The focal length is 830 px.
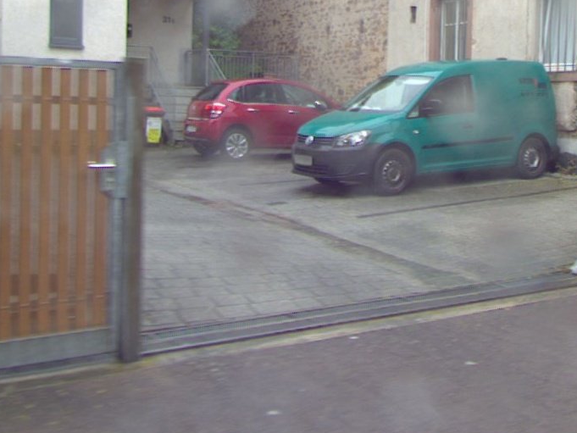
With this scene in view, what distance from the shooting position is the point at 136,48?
69.1ft

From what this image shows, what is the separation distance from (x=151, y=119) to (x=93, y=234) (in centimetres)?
1418

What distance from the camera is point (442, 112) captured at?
38.0 ft

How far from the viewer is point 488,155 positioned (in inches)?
479

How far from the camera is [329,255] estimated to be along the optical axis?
734 centimetres

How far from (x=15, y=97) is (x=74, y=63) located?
1399mm

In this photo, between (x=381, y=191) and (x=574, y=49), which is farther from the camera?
(x=574, y=49)

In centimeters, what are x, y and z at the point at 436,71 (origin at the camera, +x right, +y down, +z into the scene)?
(212, -197, 1163)

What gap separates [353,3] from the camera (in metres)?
18.7

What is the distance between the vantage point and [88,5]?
18064 millimetres

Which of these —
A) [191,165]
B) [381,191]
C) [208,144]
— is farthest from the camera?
[208,144]

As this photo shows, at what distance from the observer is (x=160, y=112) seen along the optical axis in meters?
19.1

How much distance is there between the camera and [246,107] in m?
15.7

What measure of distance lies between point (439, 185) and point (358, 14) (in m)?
8.08

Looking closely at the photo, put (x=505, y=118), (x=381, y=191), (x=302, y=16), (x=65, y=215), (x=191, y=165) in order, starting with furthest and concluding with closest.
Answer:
1. (x=302, y=16)
2. (x=191, y=165)
3. (x=505, y=118)
4. (x=381, y=191)
5. (x=65, y=215)

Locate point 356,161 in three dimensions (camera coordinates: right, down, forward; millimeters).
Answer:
(910, -707, 11050)

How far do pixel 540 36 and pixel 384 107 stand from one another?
3.91 meters

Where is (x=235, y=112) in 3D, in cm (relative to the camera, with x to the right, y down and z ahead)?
(-99, -190, 1561)

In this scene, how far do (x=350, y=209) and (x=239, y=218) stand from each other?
4.75ft

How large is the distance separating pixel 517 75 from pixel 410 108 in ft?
7.07

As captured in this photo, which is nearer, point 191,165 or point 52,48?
point 191,165

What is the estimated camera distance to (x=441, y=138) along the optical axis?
37.8ft
